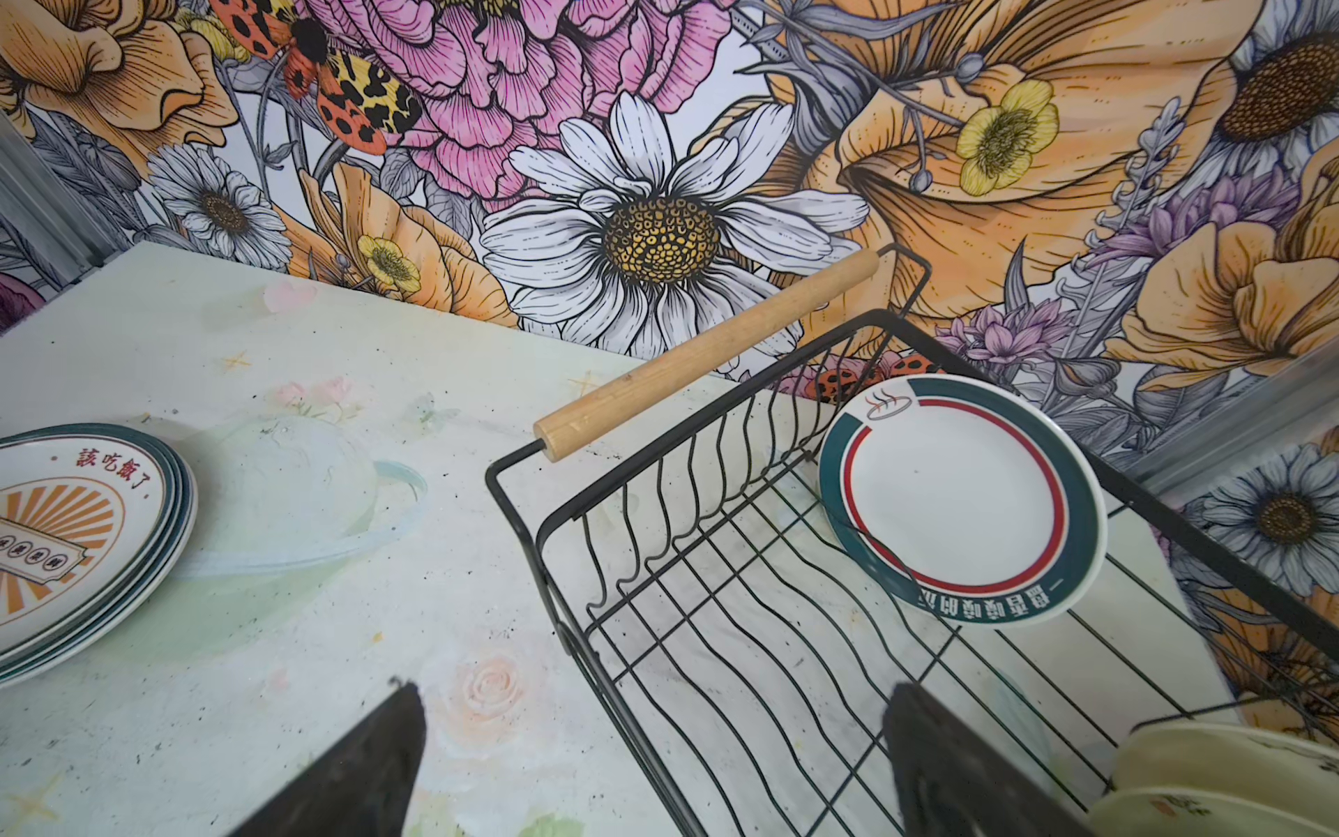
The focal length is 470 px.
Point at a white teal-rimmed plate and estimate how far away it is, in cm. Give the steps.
Location: (959, 489)
Opposite edges: (916, 606), (1011, 395)
Size in pixels = √((1011 - 916)² + (606 - 395)²) = 231 px
Real size ≈ 16.7 cm
Depth = focal length × real size / size in pixels = 470 × 16.7 / 231 = 34.0 cm
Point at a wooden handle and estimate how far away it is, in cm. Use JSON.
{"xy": [569, 428], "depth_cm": 19.7}
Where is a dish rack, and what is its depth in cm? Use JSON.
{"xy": [741, 649], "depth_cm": 34.8}
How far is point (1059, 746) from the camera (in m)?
0.335
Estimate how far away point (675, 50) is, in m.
0.313
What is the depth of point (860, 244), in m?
0.387
